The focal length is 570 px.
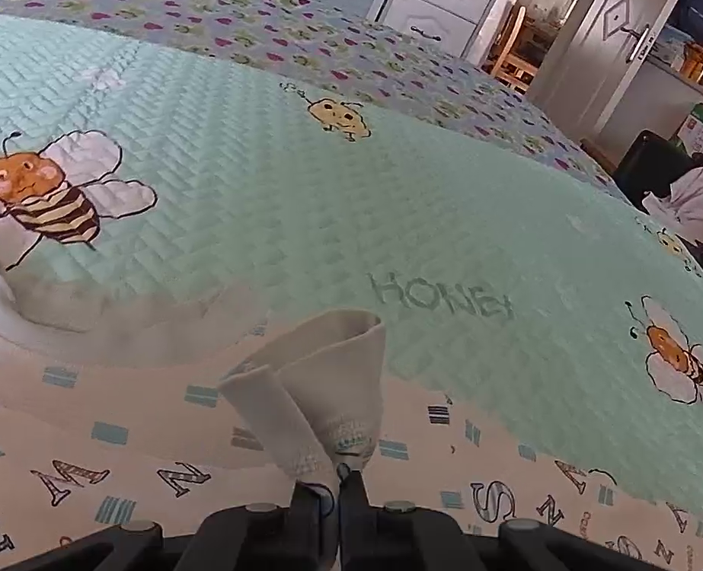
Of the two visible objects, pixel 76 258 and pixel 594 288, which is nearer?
pixel 76 258

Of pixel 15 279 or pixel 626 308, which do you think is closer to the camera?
pixel 15 279

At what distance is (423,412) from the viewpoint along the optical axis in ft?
0.898

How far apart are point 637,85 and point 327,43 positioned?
1989 millimetres

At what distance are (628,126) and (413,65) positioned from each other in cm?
168.7

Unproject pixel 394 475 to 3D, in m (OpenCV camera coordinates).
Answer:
(0.019, 0.082, 0.237)

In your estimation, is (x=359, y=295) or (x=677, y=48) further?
(x=677, y=48)

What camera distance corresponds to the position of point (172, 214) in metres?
0.344

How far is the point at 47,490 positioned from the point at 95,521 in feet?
0.069

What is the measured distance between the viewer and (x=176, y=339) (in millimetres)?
255

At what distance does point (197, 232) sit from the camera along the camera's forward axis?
0.338 m

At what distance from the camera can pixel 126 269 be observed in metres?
0.285

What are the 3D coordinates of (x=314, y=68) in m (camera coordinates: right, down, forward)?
(-0.051, -0.320, 0.789)

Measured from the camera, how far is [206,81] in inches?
22.24

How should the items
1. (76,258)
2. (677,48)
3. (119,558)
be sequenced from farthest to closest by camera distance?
(677,48) > (76,258) > (119,558)

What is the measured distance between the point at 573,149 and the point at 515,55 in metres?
3.586

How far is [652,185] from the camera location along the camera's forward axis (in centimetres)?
160.3

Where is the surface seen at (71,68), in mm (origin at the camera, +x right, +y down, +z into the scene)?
(-268, -219, 478)

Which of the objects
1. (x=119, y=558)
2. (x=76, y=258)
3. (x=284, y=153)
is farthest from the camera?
(x=284, y=153)

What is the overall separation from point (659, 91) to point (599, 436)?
2.462 metres

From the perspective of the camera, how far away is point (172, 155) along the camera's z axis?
408mm

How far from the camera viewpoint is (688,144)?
1.898m

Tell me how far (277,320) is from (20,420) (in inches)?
5.63
